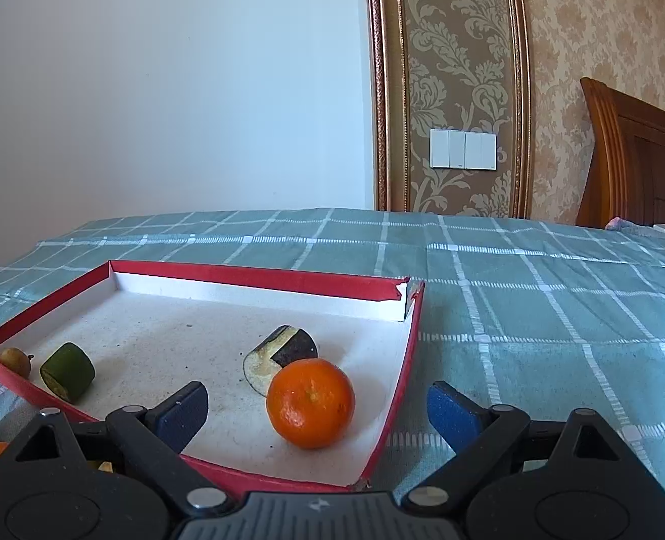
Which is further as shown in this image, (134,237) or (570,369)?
(134,237)

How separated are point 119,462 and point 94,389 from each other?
0.186m

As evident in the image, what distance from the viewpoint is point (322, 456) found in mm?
175

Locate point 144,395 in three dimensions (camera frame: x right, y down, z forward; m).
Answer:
(-0.123, 0.081, 0.216)

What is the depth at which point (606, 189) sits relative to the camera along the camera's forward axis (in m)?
0.808

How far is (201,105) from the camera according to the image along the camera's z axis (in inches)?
31.93

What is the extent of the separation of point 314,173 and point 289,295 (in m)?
0.639

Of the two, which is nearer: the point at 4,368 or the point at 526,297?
the point at 4,368

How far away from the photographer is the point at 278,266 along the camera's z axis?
16.65 inches

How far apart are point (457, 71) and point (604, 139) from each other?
0.458 meters

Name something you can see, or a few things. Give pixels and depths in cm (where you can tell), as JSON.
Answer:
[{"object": "red-rimmed tray", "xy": [267, 276], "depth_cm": 31.9}, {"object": "small brown fruit", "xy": [14, 360], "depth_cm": 20.2}, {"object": "wooden headboard", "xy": [635, 162]}, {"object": "green cut fruit", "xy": [67, 370], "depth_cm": 19.4}]

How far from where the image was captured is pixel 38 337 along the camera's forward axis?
26.8 cm

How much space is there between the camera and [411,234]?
0.512m

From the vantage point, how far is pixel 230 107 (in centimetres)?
82.1

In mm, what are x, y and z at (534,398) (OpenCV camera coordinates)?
(130, 79, 205)

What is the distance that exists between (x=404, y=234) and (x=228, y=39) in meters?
0.657

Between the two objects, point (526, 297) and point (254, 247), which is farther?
point (254, 247)

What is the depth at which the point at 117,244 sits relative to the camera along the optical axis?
21.32 inches
